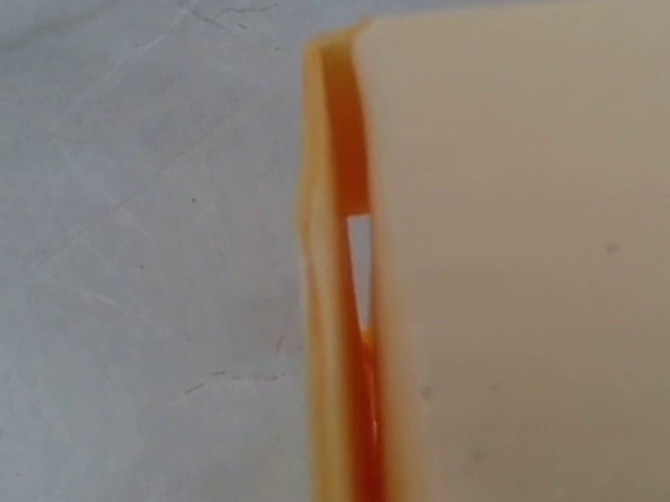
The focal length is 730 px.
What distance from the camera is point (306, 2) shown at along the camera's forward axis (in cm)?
13.4

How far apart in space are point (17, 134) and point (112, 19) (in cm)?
2.6

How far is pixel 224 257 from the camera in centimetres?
12.9

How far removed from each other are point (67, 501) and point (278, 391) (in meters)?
0.040

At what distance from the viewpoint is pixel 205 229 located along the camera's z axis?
0.129 metres

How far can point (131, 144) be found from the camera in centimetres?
13.0

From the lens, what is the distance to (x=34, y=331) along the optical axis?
0.414 feet

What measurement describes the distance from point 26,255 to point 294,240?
0.148 ft

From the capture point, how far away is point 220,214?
12.9 cm

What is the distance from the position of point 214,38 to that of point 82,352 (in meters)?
0.059

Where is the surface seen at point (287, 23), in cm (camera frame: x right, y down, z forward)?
(-0.8, -4.0, 13.4)

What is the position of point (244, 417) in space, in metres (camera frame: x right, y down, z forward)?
(-0.015, 0.029, 0.125)

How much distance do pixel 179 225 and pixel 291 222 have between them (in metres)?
0.019

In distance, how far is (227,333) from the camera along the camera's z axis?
127 millimetres

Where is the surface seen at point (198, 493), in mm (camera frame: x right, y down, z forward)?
(-23, 42, 124)

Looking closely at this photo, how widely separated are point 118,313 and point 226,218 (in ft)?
0.080

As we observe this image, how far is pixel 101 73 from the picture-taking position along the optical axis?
0.432 feet

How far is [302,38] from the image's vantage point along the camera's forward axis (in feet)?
0.439
